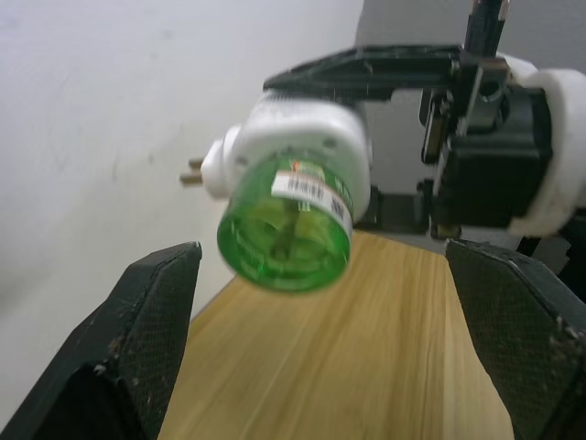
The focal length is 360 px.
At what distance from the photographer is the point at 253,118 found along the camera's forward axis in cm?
12.7

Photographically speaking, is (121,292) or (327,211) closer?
(121,292)

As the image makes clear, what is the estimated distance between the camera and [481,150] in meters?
0.116

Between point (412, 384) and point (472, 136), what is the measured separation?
0.313 meters

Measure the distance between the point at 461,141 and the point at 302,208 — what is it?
0.060 meters

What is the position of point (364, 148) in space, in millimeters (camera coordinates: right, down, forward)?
(25, -23, 124)

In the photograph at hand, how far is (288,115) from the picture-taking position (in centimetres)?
12.1

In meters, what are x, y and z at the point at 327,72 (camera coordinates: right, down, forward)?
(0.013, -0.050, 0.126)

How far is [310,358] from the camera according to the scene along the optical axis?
374 mm

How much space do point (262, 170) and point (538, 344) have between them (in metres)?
0.081

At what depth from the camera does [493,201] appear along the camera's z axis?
0.124 m

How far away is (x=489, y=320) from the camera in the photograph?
80 millimetres

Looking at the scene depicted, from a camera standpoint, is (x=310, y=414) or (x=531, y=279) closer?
(x=531, y=279)

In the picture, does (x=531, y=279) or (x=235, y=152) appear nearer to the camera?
(x=531, y=279)

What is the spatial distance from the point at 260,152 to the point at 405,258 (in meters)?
0.504

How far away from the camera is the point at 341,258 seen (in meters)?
0.109

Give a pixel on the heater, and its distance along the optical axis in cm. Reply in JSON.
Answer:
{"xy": [298, 137], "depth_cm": 11.9}

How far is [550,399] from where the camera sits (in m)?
0.062
